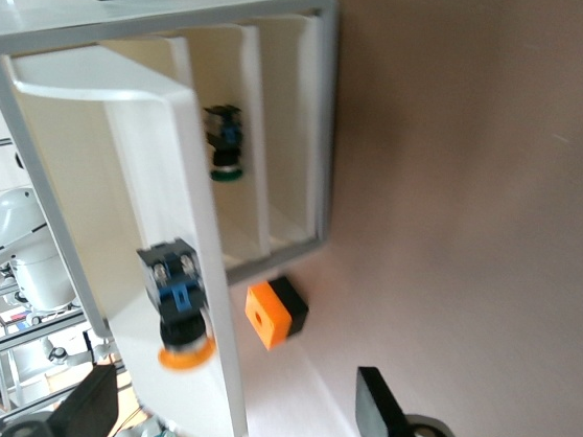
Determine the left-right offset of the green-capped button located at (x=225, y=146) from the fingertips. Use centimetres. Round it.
I'd say 3 cm left.

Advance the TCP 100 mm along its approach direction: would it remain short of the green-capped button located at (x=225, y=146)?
yes

